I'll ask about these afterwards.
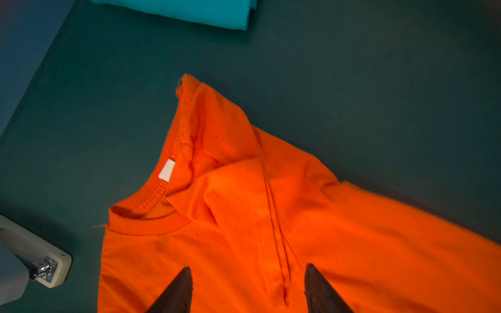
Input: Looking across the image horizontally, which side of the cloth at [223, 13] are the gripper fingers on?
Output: right
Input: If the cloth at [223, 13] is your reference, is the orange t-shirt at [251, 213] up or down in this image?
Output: down
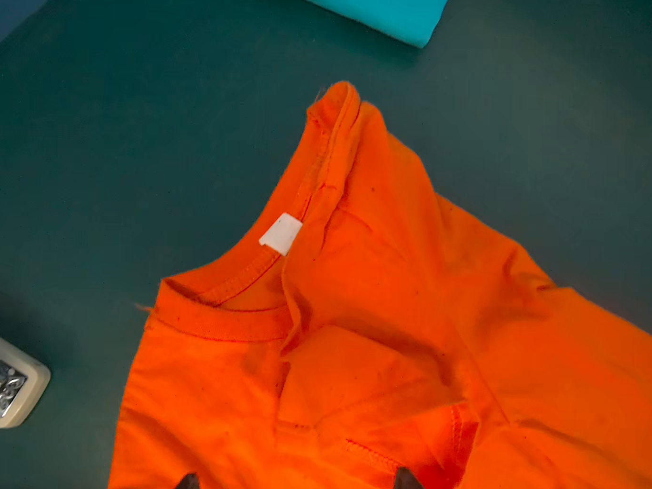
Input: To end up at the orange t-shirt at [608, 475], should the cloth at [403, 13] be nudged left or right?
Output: right
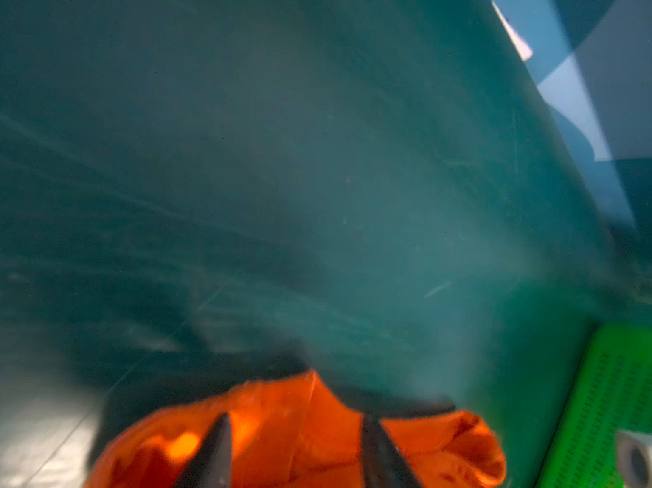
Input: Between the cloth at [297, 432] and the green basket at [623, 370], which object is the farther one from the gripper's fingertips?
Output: green basket
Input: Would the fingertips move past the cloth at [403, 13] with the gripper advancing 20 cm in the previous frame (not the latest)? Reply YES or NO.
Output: NO.
